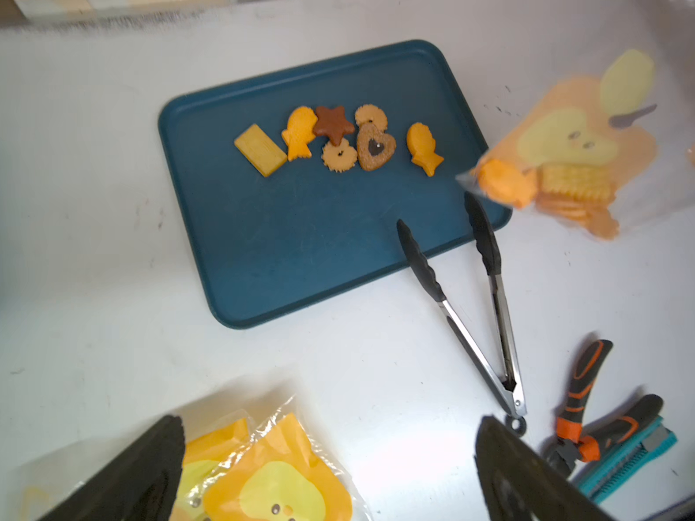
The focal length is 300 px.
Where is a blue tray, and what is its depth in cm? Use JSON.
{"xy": [294, 238], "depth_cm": 33.4}
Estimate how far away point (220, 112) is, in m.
0.358
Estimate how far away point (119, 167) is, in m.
0.334
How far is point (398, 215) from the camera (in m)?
0.354
